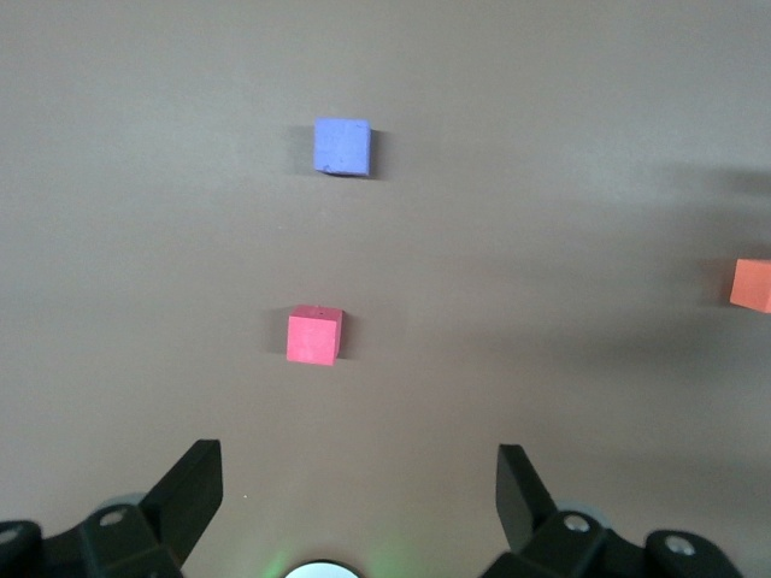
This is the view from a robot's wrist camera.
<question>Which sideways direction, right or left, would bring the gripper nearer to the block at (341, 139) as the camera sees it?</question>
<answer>left</answer>
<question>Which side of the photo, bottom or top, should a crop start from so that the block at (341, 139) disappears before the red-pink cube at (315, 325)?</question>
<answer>top</answer>
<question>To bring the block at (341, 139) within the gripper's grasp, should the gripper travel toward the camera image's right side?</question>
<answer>no</answer>
